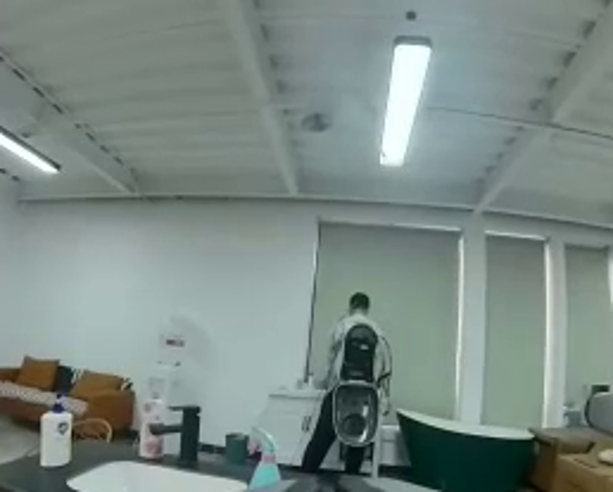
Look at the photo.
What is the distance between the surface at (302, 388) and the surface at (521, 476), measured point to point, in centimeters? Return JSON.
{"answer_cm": 208}
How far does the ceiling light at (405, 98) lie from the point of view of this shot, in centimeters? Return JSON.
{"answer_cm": 189}
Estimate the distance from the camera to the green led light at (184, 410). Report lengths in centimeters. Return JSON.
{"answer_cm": null}
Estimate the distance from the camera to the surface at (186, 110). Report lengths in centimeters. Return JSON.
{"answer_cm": 267}
